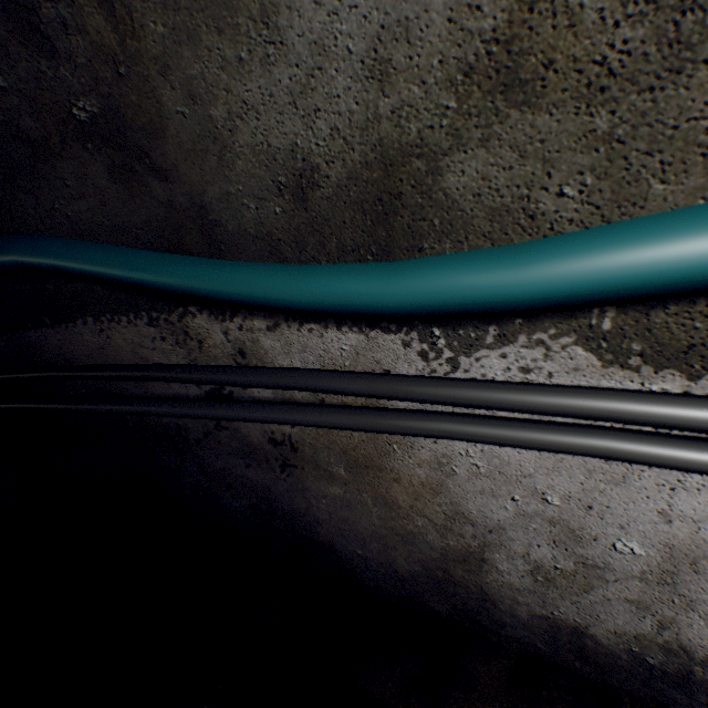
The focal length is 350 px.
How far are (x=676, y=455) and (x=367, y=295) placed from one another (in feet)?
2.10

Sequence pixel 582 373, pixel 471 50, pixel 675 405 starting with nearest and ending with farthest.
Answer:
pixel 471 50
pixel 675 405
pixel 582 373

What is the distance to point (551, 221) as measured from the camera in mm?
644

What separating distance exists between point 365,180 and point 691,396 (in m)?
0.73

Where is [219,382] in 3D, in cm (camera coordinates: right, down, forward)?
(-43, 9, 114)

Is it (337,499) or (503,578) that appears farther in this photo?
(337,499)

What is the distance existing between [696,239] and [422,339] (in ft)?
1.68

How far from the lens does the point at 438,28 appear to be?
574 mm

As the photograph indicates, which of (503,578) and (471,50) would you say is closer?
(471,50)

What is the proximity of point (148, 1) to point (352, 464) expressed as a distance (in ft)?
4.21

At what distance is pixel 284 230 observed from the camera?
892 millimetres

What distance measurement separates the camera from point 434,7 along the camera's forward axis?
0.56 meters

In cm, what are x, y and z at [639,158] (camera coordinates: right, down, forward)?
(45, -31, 55)

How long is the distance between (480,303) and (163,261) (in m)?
0.81

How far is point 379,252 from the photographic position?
81cm

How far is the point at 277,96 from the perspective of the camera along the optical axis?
734 mm

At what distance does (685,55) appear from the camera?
484 millimetres

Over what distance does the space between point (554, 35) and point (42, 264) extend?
55.1 inches

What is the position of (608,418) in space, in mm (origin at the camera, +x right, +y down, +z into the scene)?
(486, 123, 675)

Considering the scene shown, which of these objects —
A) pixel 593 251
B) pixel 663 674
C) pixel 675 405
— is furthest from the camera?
pixel 663 674

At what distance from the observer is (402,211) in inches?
29.4

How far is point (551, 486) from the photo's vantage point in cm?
92

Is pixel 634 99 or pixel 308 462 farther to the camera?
pixel 308 462
